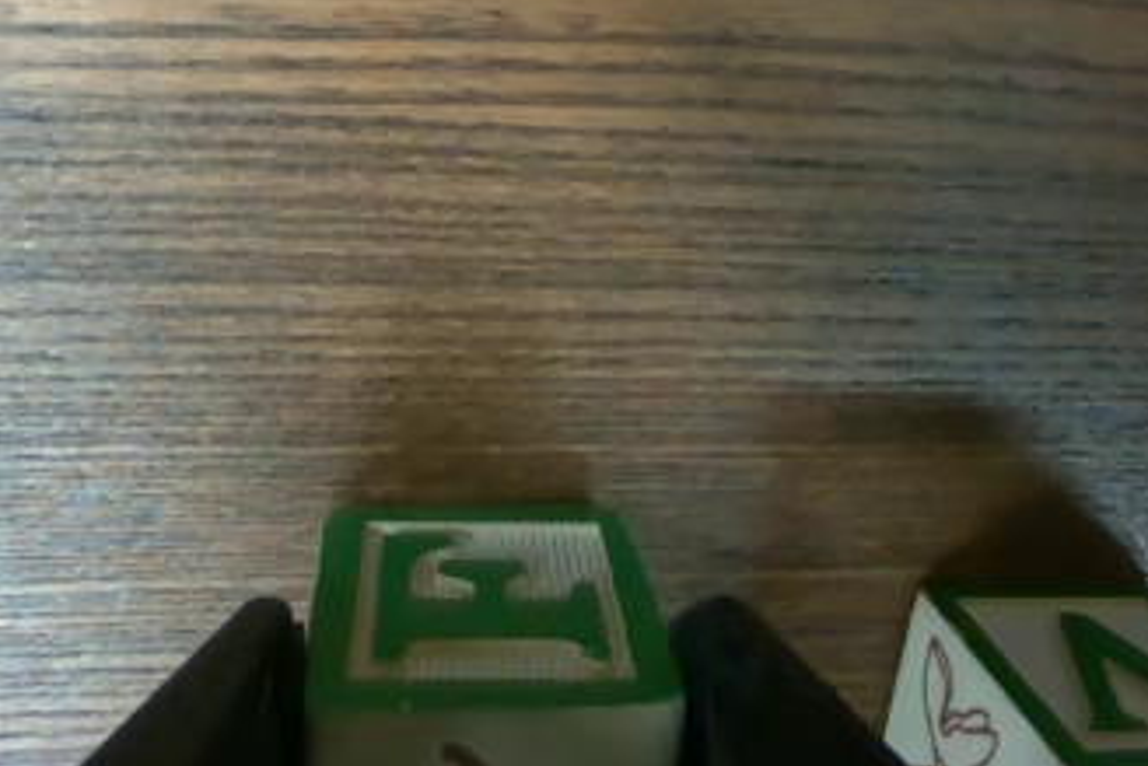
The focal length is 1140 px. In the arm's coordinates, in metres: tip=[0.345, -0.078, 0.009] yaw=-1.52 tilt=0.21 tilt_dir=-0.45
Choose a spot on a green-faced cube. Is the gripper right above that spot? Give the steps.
Green-faced cube: pixel (488, 652)
Going straight down, the gripper lands at: (493, 657)
Gap right in the image ≈ -0.001 m
Gap up in the image ≈ 0.004 m
Image right, in the arm's axes = (cos(yaw), sin(yaw)) = (cos(-1.52), sin(-1.52)) = (0.051, -0.999)
Image up, in the arm's axes = (-sin(yaw), cos(yaw)) = (0.999, 0.051)
Move = gap right × image right + gap up × image up = -0.001 × (0.051, -0.999) + 0.004 × (0.999, 0.051) = (0.004, 0.001) m
New position = tip + move = (0.345, -0.078) + (0.004, 0.001) = (0.349, -0.077) m
Length of the move = √(0.004² + 0.001²) = 0.004 m
Lined up (within 0.02 m)? 0.004 < 0.02, so yes
